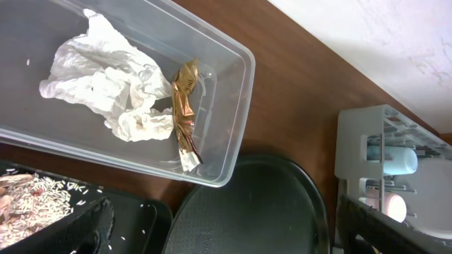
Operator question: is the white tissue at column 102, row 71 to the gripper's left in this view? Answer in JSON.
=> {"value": true}
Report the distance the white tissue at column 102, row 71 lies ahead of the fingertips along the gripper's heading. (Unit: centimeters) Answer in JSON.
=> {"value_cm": 19.3}
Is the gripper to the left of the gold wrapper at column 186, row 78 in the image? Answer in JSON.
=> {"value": false}
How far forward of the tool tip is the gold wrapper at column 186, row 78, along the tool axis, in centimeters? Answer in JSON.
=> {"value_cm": 25.5}
